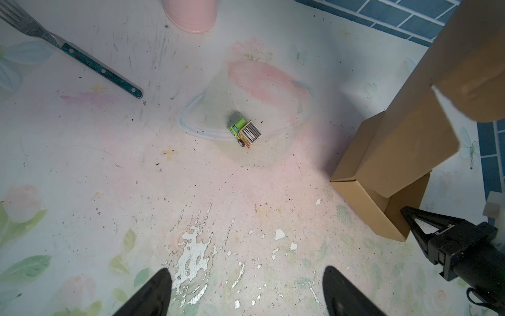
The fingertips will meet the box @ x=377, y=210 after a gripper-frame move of 23.2 cm right, 10.3 cm down and 18.2 cm forward.
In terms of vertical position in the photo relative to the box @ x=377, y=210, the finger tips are further down.
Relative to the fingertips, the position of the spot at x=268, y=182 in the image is higher.
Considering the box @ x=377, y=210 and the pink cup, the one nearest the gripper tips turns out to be the box.
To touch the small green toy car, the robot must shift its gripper 0.2 cm right, 1.5 cm up and 22.4 cm forward.
